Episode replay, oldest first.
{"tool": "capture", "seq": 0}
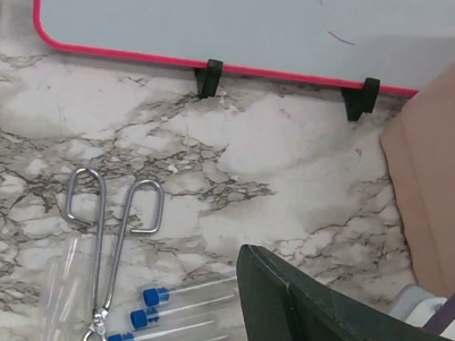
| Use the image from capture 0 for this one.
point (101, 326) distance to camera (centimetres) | 33.6 |
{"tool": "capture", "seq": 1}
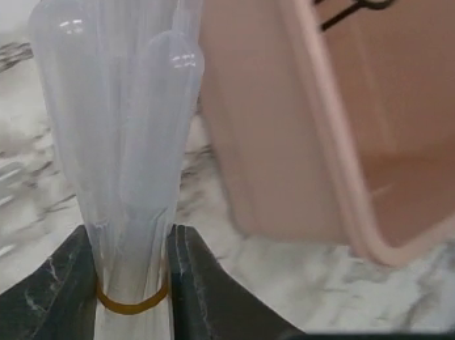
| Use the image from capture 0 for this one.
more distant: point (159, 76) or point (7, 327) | point (159, 76) |
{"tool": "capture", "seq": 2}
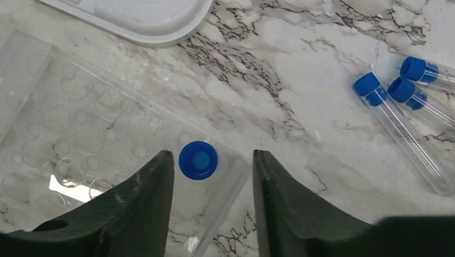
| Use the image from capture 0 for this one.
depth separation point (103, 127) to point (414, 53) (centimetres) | 8.0 |
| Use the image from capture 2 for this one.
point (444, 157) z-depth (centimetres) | 20.6 |
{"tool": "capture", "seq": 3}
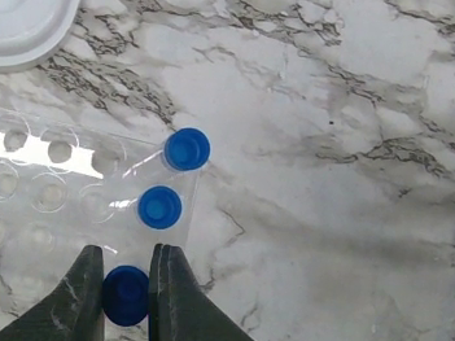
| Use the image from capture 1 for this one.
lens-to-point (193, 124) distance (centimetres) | 45.5 |
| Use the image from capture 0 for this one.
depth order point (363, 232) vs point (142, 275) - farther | point (363, 232) |
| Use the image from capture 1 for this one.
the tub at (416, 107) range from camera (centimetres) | 51.8 |
